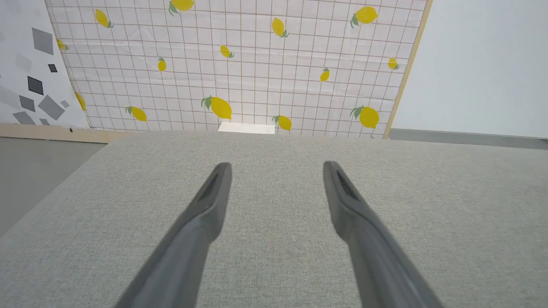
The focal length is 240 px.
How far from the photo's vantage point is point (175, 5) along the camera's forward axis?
695 millimetres

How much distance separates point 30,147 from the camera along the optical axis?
911mm

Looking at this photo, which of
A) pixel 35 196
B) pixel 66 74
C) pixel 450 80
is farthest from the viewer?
pixel 450 80

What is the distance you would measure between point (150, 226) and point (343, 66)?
75.1 centimetres

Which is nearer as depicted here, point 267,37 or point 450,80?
point 267,37

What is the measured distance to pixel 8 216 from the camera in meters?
0.642

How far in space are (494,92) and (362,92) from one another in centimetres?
65.3

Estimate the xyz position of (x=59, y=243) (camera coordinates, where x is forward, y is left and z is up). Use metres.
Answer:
(0.219, 0.211, -0.089)

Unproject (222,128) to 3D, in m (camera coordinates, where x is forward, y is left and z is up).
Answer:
(0.858, 0.190, 0.092)

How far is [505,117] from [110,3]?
162.3 cm

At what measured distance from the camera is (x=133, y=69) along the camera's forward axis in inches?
31.37

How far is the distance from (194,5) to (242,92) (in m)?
0.297

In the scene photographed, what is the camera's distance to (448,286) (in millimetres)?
200

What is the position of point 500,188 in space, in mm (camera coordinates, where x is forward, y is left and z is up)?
(317, -306, -47)

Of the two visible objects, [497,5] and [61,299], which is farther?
[497,5]

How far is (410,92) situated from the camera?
1002 mm

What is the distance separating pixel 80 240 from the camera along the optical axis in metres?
0.222

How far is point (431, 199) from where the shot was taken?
0.944ft

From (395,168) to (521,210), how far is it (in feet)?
0.498

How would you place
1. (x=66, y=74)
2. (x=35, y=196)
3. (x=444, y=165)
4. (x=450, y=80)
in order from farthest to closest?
1. (x=450, y=80)
2. (x=66, y=74)
3. (x=35, y=196)
4. (x=444, y=165)

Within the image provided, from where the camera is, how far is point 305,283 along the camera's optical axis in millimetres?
195

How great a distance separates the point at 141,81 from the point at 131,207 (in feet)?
2.353
